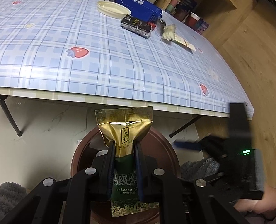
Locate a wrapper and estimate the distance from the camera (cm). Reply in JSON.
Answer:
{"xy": [170, 32], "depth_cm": 29.6}

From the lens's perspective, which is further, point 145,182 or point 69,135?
point 69,135

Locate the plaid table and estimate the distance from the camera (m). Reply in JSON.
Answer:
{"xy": [34, 49], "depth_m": 0.130}

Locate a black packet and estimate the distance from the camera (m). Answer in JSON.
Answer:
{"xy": [138, 25], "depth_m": 0.254}

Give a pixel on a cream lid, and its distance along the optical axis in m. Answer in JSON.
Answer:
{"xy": [113, 7], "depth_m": 0.304}

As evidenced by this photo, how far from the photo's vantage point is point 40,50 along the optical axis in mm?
134

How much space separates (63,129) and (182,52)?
56.0 centimetres

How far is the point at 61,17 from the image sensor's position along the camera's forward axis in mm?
189

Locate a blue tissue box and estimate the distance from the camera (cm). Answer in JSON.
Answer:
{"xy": [141, 7], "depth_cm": 30.7}

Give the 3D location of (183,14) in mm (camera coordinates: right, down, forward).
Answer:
(297, -590, 673)

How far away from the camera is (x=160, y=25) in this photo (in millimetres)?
350

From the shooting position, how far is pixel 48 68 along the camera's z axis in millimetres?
136

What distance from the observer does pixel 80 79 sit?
0.514 feet

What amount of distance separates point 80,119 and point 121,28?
0.494 metres

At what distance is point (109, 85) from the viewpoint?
0.175 m

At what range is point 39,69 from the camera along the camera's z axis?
13.0cm

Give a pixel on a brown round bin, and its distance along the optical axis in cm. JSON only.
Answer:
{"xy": [164, 151], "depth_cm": 35.8}

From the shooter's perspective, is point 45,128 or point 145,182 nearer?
point 145,182

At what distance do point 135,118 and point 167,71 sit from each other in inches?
5.70

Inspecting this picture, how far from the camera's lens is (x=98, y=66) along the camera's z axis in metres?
0.167

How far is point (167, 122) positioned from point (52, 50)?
0.816 metres

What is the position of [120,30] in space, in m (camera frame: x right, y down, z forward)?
(-0.033, -0.165, 0.246)

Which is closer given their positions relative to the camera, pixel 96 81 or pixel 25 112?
pixel 96 81
